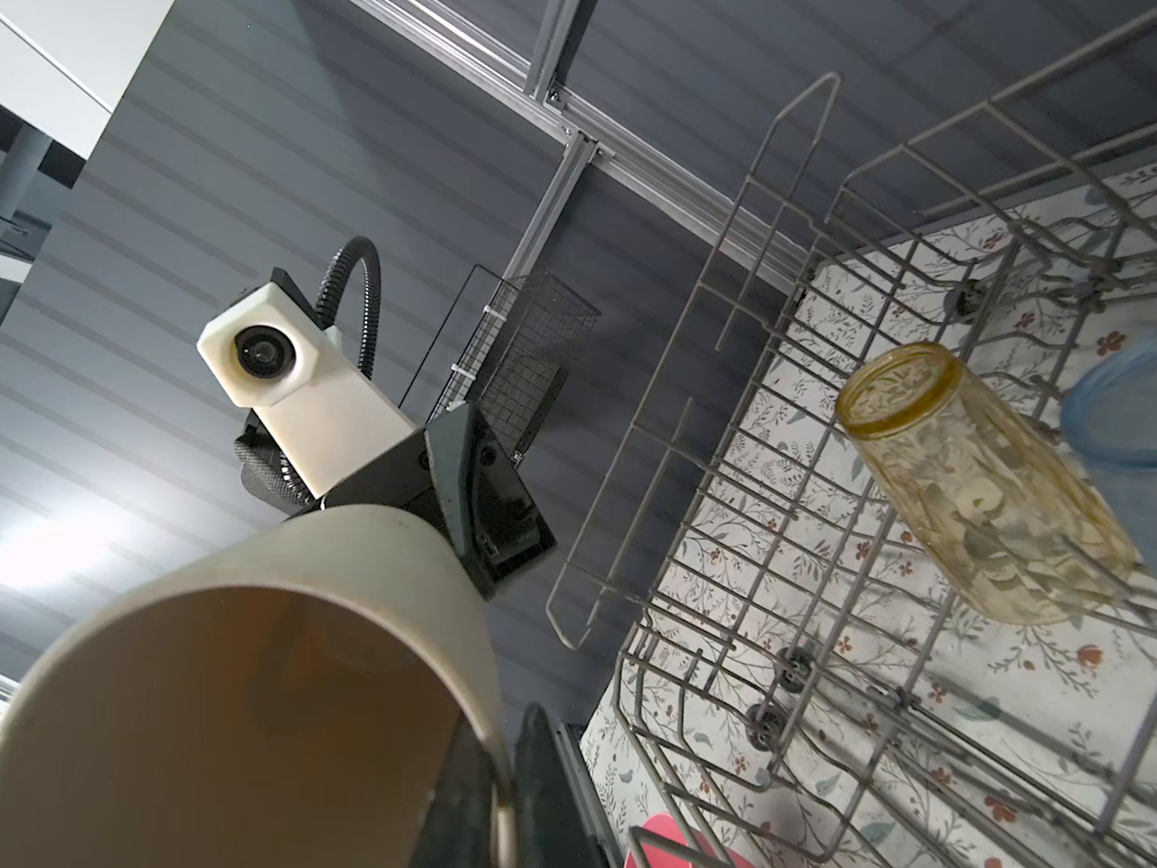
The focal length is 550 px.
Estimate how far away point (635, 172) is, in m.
0.79
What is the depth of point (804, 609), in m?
0.51
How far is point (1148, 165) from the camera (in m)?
0.41
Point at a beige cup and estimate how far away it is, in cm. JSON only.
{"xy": [208, 771], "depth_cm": 12.0}
